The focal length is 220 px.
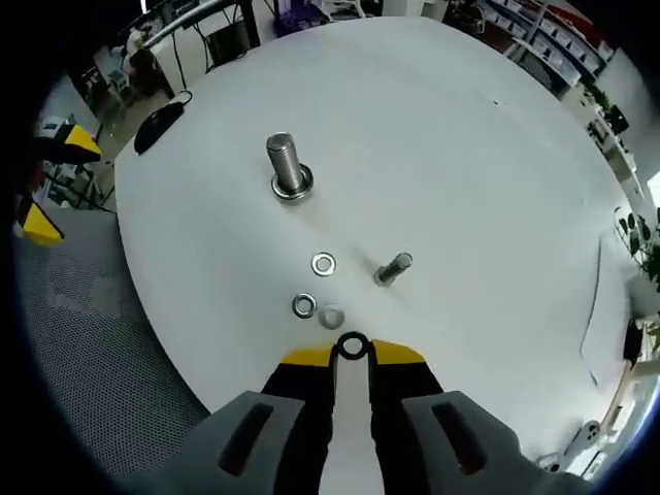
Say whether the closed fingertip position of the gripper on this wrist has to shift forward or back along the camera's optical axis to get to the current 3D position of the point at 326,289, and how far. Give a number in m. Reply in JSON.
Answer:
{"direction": "forward", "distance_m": 0.041}

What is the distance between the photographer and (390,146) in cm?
21.0

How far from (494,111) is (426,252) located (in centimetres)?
30.5

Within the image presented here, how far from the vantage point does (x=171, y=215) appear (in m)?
0.186

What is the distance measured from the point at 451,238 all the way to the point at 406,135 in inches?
4.95

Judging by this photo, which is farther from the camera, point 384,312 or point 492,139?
point 492,139

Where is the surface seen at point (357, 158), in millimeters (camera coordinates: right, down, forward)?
(13, -88, 205)

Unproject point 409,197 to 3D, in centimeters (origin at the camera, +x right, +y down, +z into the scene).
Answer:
(6.0, -4.6, 19.3)

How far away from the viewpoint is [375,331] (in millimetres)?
160

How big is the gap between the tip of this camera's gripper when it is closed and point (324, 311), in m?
0.045

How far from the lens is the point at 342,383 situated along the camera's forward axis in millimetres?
147

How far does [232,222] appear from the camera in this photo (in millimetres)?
184

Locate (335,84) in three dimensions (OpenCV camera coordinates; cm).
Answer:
(-1.3, -23.0, 24.6)

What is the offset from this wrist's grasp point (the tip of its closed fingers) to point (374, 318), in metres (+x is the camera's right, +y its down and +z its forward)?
(0.012, 0.000, 0.035)

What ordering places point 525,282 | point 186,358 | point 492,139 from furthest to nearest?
point 492,139 > point 525,282 > point 186,358

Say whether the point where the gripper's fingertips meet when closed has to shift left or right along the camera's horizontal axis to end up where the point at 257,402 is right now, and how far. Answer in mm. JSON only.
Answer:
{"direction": "left", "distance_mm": 39}

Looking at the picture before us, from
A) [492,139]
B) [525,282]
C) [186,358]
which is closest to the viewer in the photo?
[186,358]

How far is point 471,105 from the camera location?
0.811ft

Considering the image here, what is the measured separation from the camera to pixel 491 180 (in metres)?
0.204

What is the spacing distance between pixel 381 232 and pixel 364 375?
11.9cm

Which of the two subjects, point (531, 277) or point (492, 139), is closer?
point (531, 277)

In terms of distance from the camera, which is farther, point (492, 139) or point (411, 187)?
point (492, 139)

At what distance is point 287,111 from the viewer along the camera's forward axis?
8.91 inches

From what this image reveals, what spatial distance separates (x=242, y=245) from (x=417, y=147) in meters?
0.202

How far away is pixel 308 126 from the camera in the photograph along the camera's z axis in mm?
218

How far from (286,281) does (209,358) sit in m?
0.104

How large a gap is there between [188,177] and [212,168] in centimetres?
3.7
